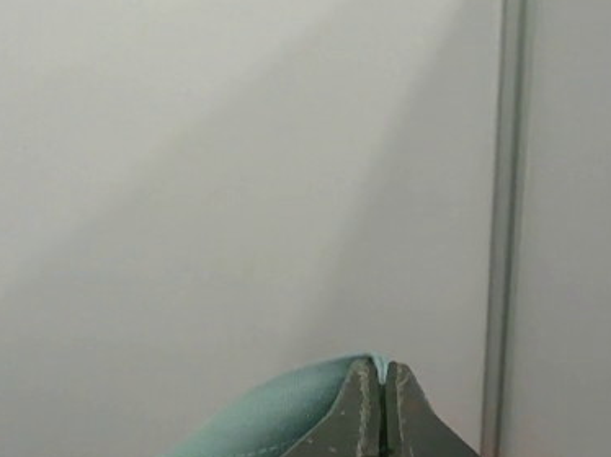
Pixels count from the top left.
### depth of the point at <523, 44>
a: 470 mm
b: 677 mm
b

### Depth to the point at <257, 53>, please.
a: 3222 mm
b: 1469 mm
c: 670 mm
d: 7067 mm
c

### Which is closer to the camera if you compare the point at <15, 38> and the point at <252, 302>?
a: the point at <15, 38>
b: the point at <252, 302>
a

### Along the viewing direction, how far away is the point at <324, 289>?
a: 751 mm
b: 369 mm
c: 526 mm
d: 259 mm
a

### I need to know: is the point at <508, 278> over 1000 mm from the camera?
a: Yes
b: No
b

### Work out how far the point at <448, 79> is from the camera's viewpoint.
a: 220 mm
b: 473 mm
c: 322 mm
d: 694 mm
d

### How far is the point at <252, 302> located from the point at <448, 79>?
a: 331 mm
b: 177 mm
a

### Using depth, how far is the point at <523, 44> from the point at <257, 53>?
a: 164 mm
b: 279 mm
b

